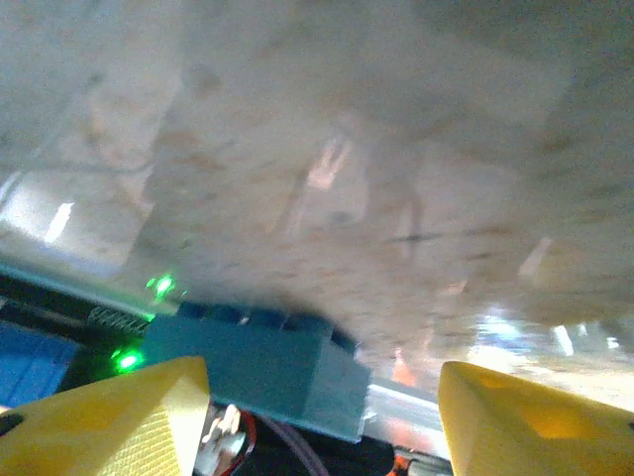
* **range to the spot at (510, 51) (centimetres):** 2.6
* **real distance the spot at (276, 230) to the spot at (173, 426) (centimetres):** 4.6
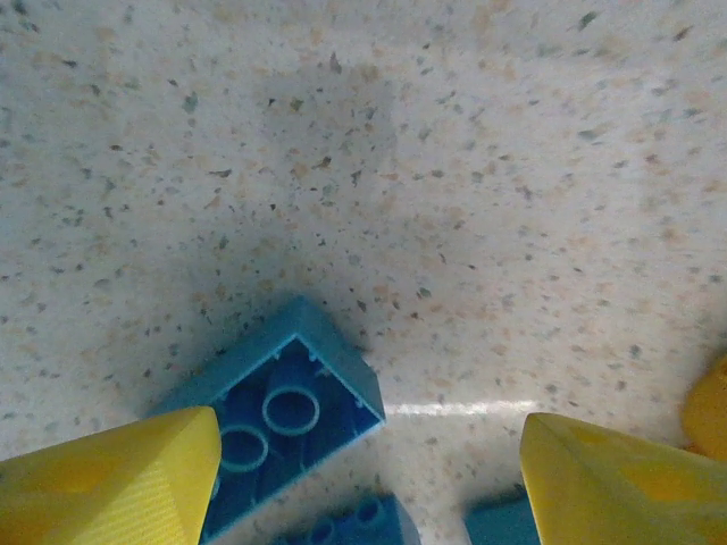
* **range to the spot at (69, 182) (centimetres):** 10.3
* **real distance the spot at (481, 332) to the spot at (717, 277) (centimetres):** 6.9
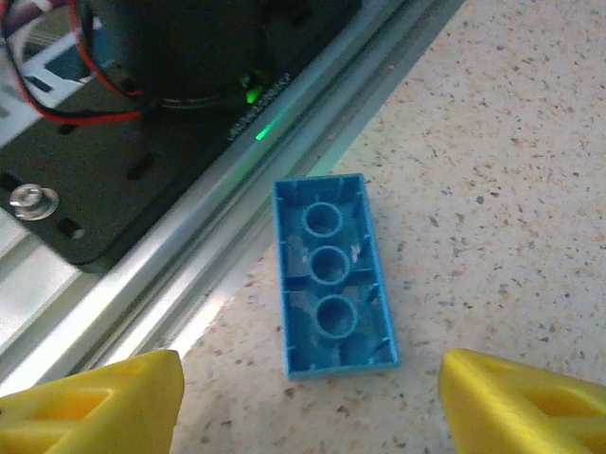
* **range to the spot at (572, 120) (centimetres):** 17.3
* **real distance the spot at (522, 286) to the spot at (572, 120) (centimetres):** 9.3
